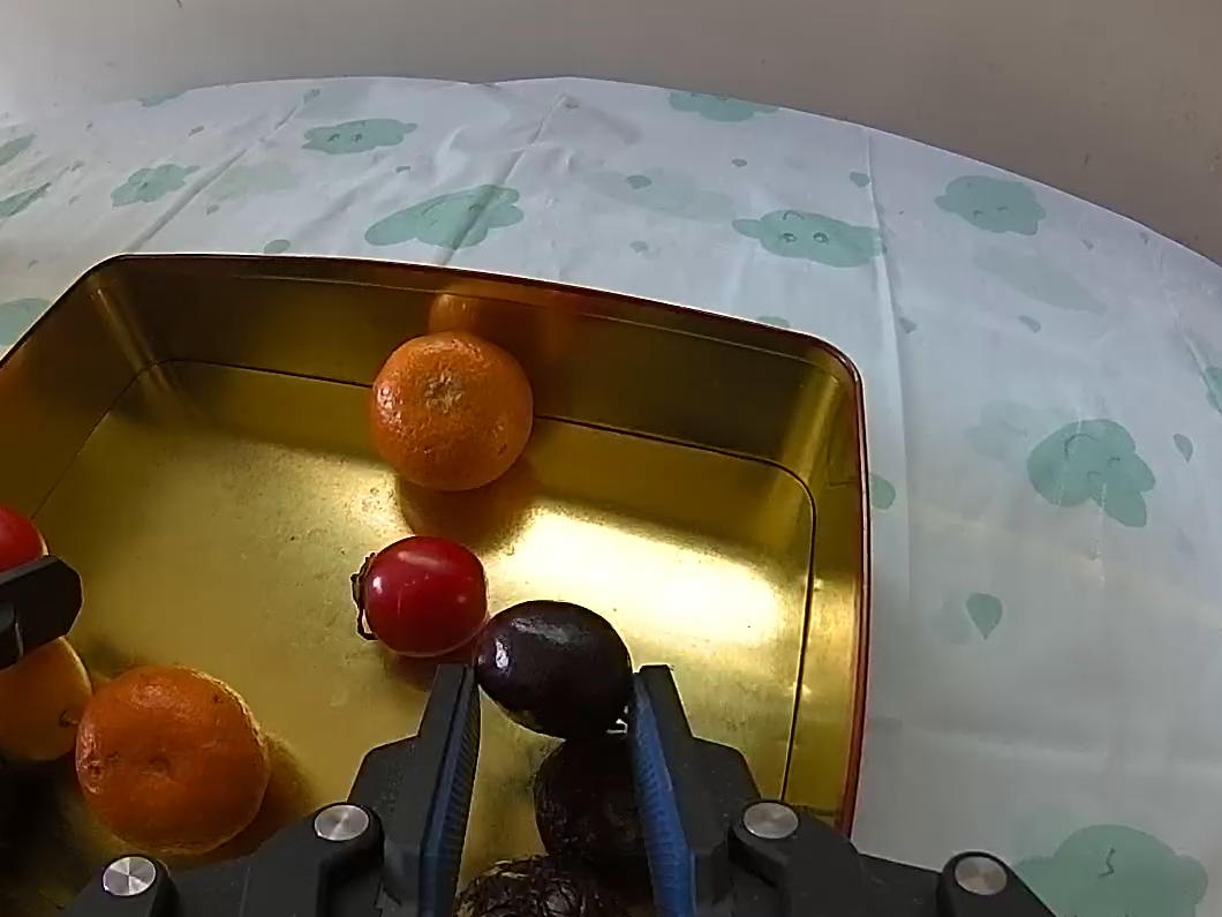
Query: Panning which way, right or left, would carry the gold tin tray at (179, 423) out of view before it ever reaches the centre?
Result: Right
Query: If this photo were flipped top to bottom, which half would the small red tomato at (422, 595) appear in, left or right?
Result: Left
